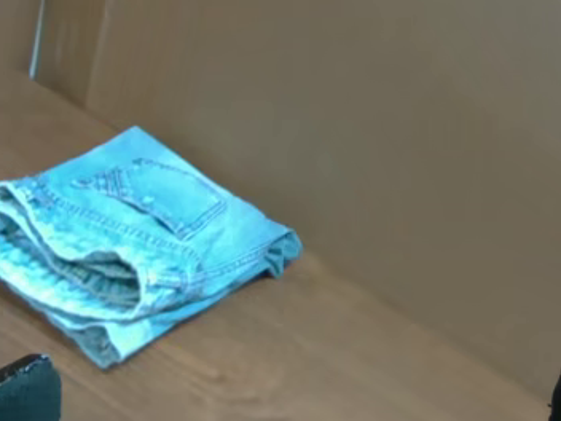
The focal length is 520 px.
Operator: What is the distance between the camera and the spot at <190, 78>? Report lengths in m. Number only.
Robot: 0.63
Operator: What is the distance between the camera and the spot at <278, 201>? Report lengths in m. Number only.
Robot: 0.65
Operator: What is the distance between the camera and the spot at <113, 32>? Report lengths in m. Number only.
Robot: 0.65
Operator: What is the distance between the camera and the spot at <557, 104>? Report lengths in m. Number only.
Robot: 0.49
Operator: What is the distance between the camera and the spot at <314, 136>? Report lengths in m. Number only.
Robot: 0.60
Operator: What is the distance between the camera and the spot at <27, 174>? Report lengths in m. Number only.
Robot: 0.55
